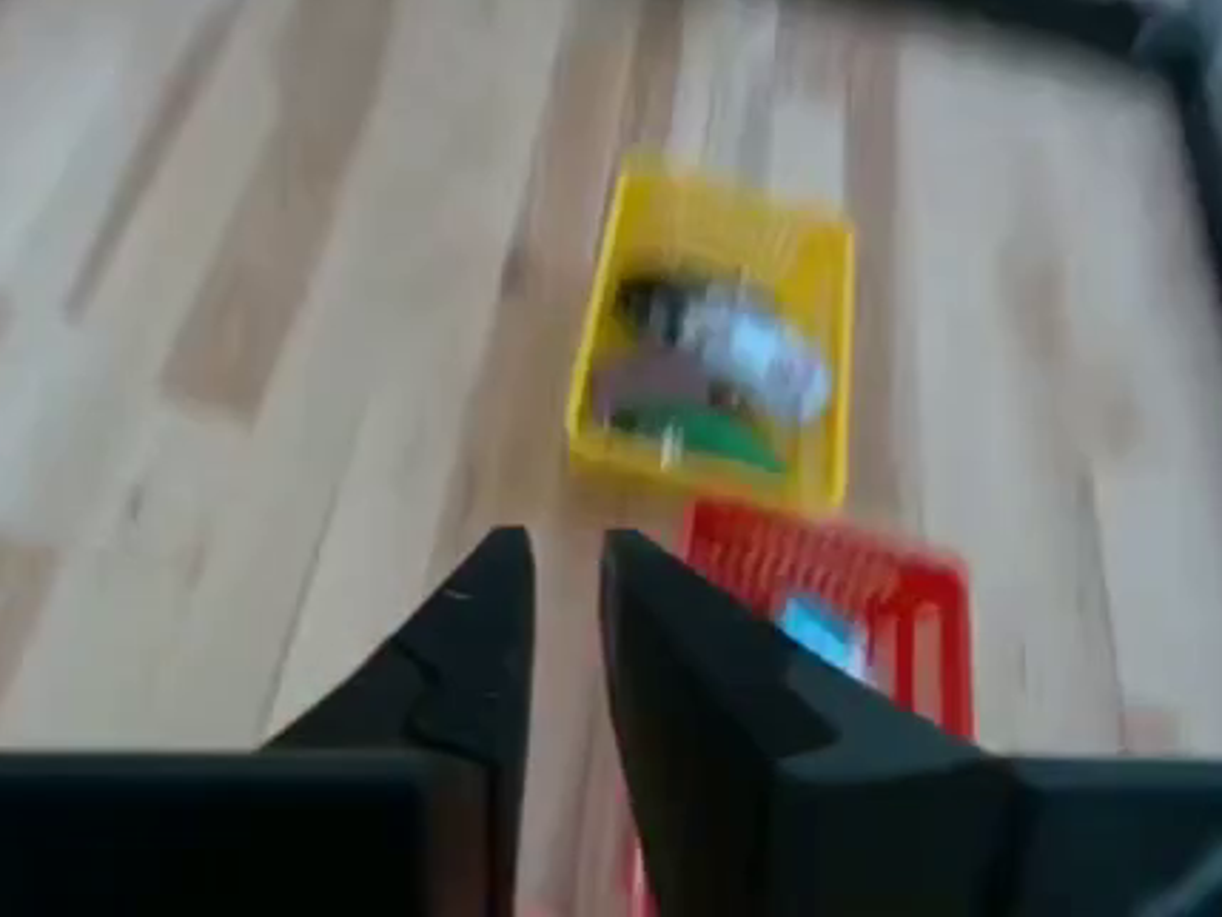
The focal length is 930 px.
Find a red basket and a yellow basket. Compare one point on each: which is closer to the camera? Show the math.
Red basket: pixel (767, 556), depth ≈ 36.3 cm
Yellow basket: pixel (690, 223), depth ≈ 44.3 cm
Depths: 36.3 < 44.3
Closer: red basket
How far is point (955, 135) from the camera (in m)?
0.562
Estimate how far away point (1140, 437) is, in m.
0.470
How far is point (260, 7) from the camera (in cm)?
52.0
